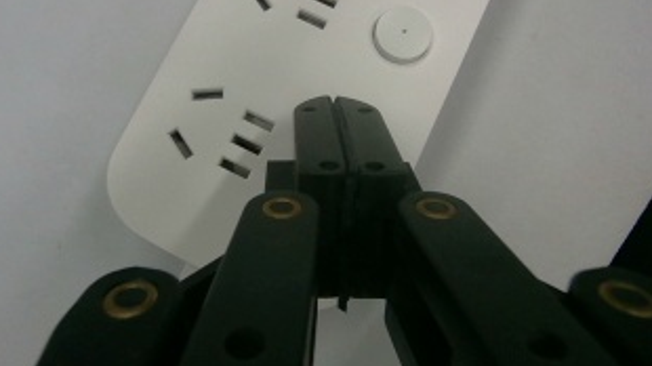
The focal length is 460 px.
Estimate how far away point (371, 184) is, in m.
0.079
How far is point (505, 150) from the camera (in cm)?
14.3
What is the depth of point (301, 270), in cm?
6.1
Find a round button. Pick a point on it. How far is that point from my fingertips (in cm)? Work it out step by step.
Where the fingertips would meet: at (321, 140), depth: about 10.8 cm
Round button: at (402, 32), depth: about 11.6 cm
Ahead = object depth - fingertip depth = 11.6 - 10.8 = 0.8 cm
Right of the fingertips: about 2.1 cm
Down from the fingertips: about -2.8 cm
Straight-line distance = sqrt(ahead^2 + right^2 + down^2) = sqrt(0.8^2 + 2.1^2 + (-2.8)^2) = 3.6 cm
